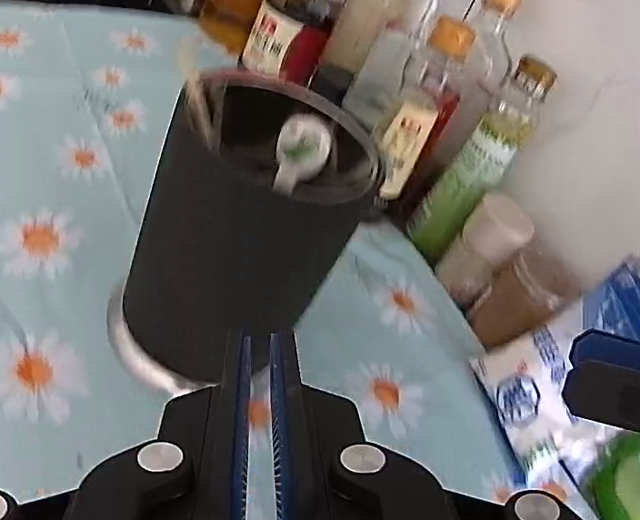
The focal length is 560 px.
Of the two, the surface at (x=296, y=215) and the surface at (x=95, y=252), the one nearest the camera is the surface at (x=296, y=215).
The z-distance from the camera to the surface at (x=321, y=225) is 25 cm.
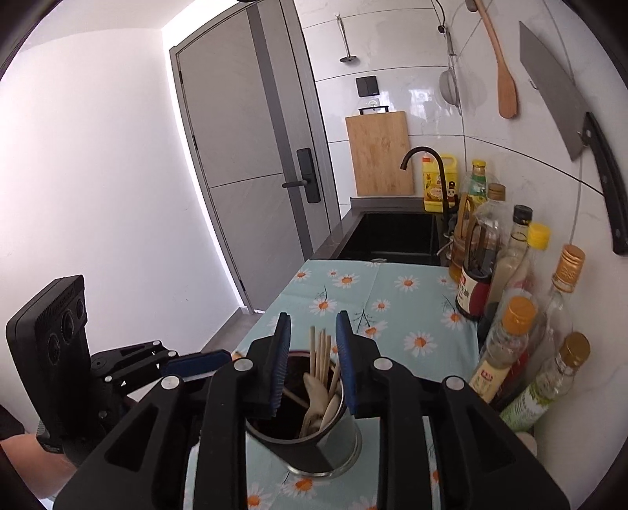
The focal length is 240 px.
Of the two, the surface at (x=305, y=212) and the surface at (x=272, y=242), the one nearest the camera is the surface at (x=305, y=212).
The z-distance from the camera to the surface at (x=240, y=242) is 159 cm.
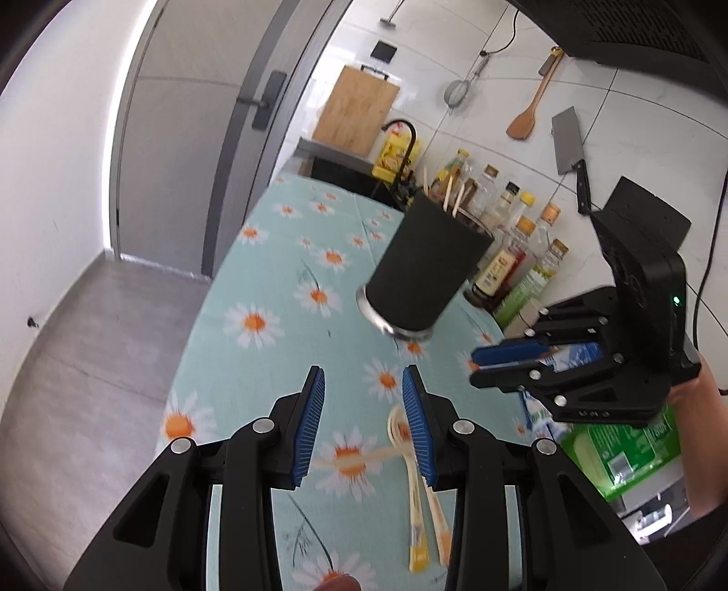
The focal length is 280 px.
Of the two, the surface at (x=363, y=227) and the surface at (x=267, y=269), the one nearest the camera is the surface at (x=267, y=269).
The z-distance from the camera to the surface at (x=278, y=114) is 96 cm.
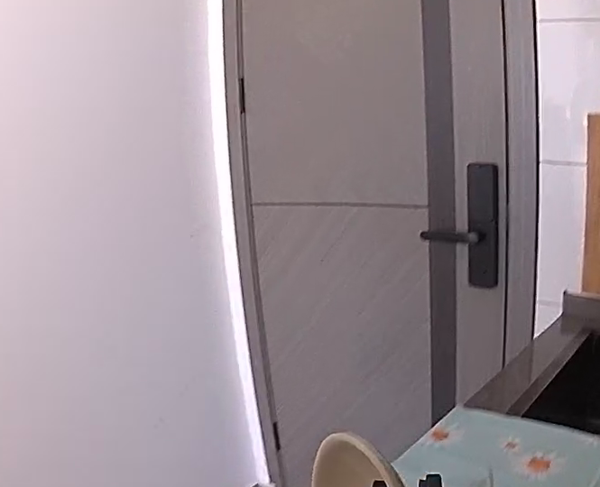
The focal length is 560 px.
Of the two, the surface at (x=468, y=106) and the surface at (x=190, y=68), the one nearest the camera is the surface at (x=468, y=106).
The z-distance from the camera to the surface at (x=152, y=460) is 158 cm.
